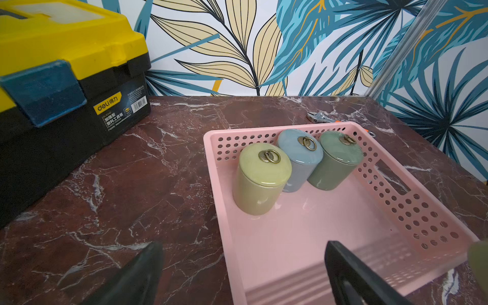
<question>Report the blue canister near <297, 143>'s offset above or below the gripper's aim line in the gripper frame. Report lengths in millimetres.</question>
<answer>It's 28 millimetres down.</answer>
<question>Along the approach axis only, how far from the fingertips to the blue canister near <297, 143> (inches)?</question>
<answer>The blue canister near <297, 143>: 7.7 inches.</answer>
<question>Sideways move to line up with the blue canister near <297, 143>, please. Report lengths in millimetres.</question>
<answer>Best guess: 89 millimetres right.</answer>
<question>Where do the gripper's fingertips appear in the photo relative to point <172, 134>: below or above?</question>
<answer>In the photo, the gripper's fingertips are below point <172, 134>.</answer>
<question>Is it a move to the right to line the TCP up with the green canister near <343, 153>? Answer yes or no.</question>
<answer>yes</answer>
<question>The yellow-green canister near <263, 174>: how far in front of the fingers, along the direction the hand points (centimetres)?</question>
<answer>Around 13.0 centimetres to go.</answer>
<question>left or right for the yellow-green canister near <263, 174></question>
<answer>Pretty sure it's right.</answer>
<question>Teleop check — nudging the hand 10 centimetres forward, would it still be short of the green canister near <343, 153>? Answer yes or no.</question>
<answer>yes</answer>
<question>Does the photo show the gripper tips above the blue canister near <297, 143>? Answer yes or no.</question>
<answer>No.</answer>
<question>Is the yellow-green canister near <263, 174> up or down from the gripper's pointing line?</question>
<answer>You'd move down.</answer>
